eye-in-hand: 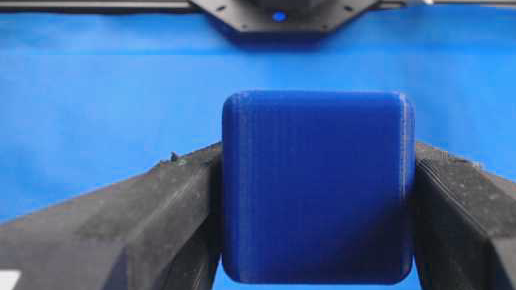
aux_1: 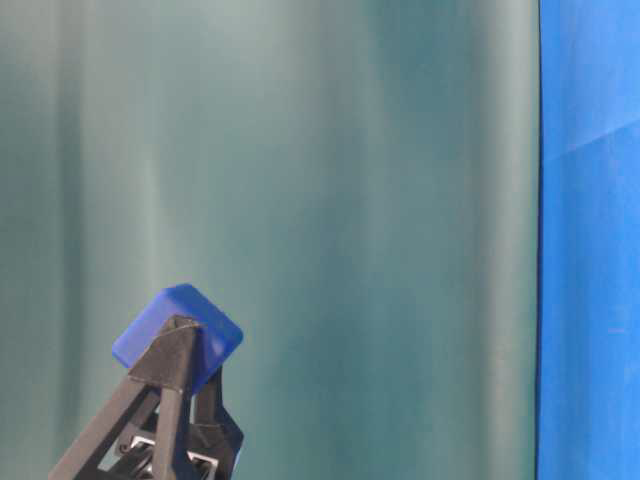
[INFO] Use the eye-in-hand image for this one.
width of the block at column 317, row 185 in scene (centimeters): 3.5
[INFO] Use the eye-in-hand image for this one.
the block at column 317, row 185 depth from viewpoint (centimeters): 11.3
